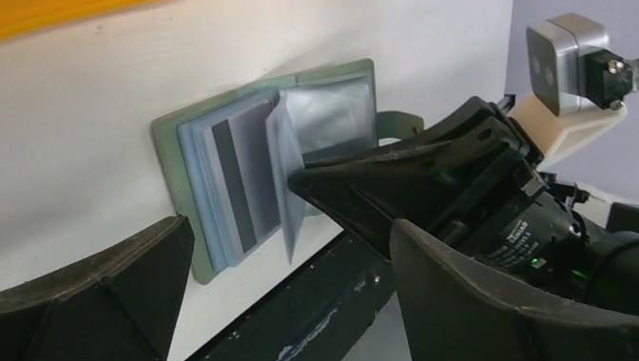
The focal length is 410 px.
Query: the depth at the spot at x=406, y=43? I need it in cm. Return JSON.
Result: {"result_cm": 39.7}
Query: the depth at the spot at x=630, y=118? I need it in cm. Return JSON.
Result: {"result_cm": 64.1}
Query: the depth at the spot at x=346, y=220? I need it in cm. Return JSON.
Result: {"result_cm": 25.0}
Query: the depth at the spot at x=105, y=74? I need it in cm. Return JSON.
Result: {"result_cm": 17.8}
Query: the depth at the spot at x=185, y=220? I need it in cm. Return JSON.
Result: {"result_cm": 14.1}
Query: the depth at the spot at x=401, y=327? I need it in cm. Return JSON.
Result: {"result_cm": 49.1}
